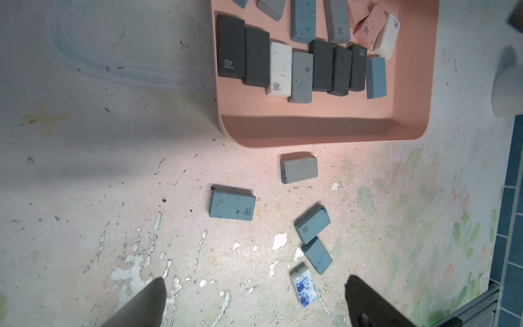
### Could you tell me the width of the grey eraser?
0.02 m

